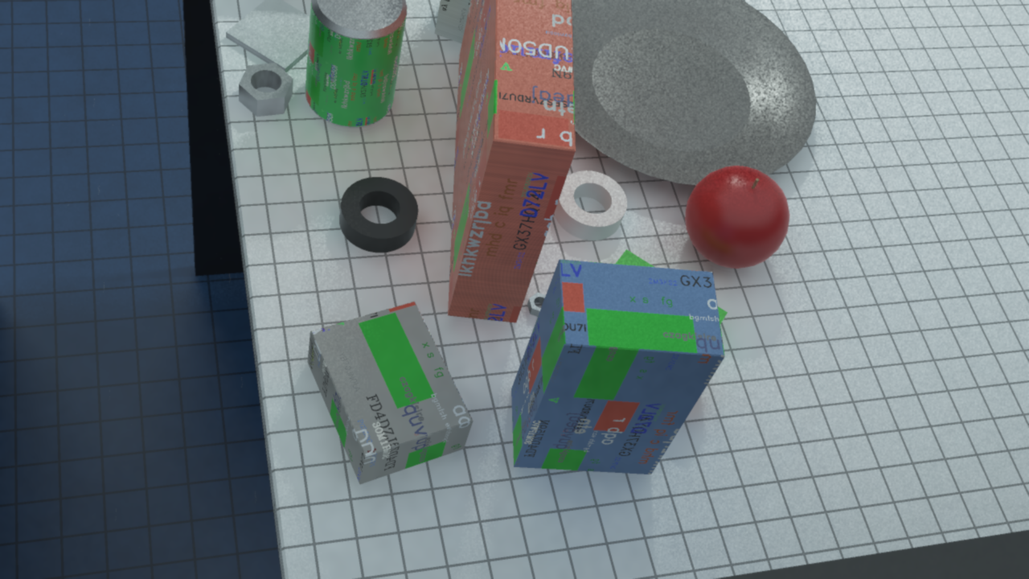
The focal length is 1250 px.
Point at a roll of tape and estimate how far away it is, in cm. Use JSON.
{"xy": [375, 232], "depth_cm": 95.6}
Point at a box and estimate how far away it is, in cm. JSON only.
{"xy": [388, 392], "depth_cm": 85.2}
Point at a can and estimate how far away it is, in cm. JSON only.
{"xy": [354, 59], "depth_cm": 96.4}
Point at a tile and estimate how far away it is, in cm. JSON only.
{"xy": [273, 33], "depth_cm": 106.8}
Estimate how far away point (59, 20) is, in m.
2.230
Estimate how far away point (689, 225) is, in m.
0.997
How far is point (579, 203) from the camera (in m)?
1.034
